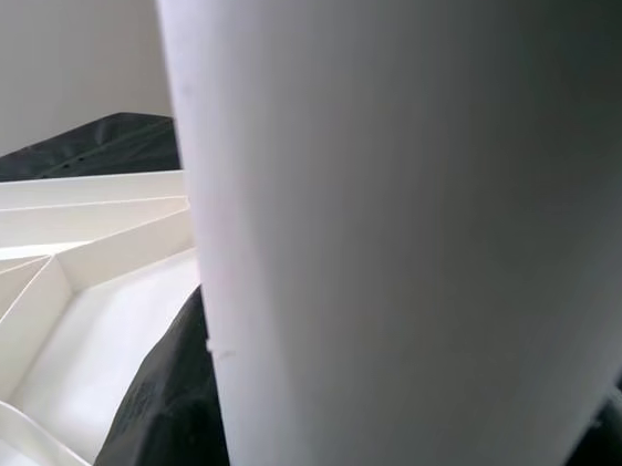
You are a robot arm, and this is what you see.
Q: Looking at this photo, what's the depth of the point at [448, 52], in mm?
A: 41 mm
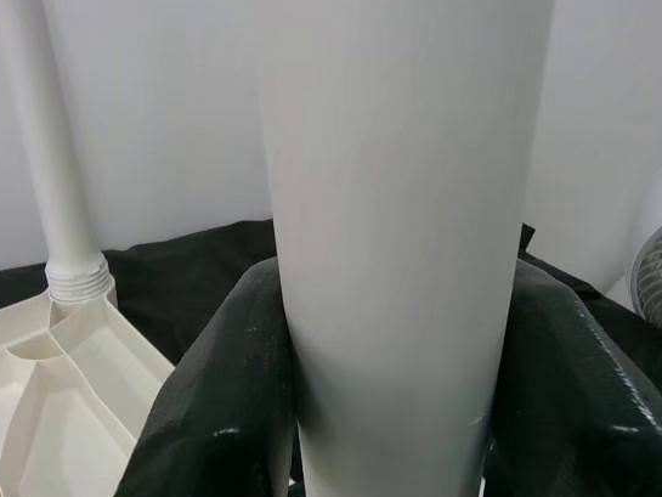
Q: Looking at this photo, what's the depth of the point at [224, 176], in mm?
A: 567 mm
